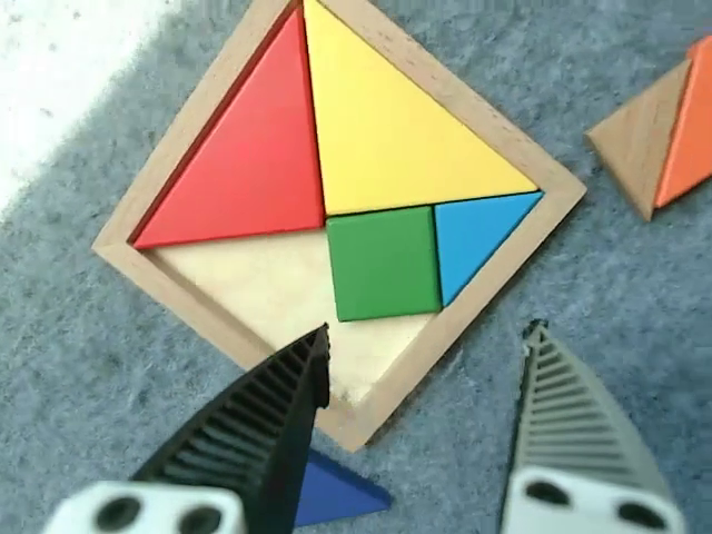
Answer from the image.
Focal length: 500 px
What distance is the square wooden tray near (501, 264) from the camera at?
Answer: Close to 165 millimetres.
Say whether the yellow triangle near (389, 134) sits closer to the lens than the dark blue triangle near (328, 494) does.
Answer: Yes.
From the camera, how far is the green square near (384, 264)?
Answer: 168 millimetres from the camera.
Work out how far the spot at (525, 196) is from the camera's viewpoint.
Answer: Estimated at 160 millimetres.
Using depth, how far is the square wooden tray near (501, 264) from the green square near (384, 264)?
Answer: Somewhere around 38 millimetres.
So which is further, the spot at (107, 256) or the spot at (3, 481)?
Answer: the spot at (3, 481)
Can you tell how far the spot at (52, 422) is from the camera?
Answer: That's 204 millimetres.
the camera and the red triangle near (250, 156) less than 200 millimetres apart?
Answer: Yes.
